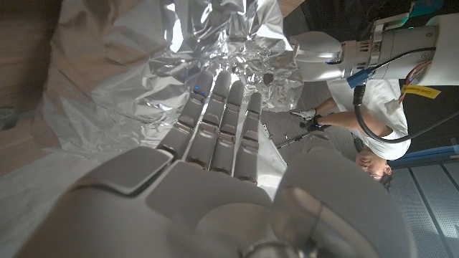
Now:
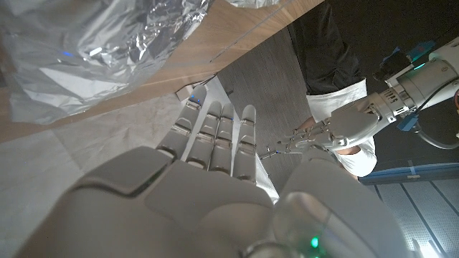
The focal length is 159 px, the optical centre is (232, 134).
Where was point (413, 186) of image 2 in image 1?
[457, 167]
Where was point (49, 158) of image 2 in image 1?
[83, 166]
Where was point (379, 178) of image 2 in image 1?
[416, 159]
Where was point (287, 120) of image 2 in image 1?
[306, 105]
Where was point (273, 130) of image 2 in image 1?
[291, 116]
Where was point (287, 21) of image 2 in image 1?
[297, 1]
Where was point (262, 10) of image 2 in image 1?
out of view
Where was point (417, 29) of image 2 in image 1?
out of view
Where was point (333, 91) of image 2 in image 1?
hidden
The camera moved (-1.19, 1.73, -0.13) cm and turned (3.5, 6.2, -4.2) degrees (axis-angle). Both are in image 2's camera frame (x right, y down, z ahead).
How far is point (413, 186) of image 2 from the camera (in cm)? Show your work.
Match in image 1: (457, 167)
Lens distortion: small
Corrected for the turn = (457, 167) rotated by (-3.5, -6.2, 4.2) degrees = (412, 186)
Disparity in x = 412 − 413 = -1 px, too small to triangulate
Depth by eye ≈ 140.7 cm
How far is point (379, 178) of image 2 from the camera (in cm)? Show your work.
Match in image 1: (416, 159)
Lens distortion: small
Corrected for the turn = (416, 159) rotated by (-3.5, -6.2, 4.2) degrees = (380, 177)
Disparity in x = 380 − 379 = 1 px, too small to triangulate
Depth by eye ≈ 168.1 cm
